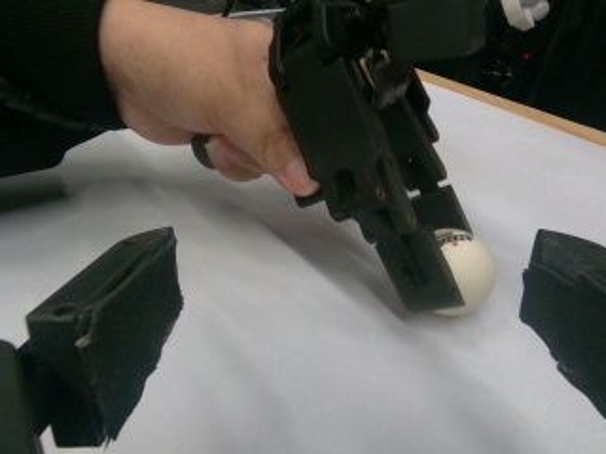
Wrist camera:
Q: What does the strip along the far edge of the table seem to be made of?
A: Wood, or something wood-like
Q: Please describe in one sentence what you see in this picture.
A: A person's hand holds a black hand-held gripper that is grasping a small white ball on a white tabletop, with my own dark gripper jaws visible at the left and right edges.
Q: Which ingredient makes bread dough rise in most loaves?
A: Yeast
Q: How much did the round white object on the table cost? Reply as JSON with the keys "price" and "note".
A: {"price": null, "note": "The price can't be told from the photo."}
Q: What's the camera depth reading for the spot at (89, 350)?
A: 0.062 m
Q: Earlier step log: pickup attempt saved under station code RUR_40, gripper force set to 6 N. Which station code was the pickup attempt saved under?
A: RUR_40
